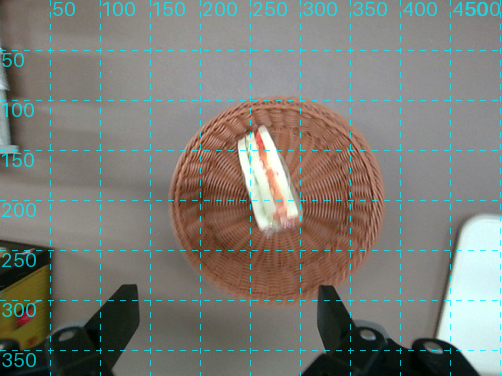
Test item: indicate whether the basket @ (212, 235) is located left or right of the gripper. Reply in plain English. The basket @ (212, 235)? left.
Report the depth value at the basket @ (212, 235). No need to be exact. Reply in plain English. Close to 47 cm.
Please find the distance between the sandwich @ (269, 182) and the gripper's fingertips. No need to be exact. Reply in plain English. roughly 22 cm
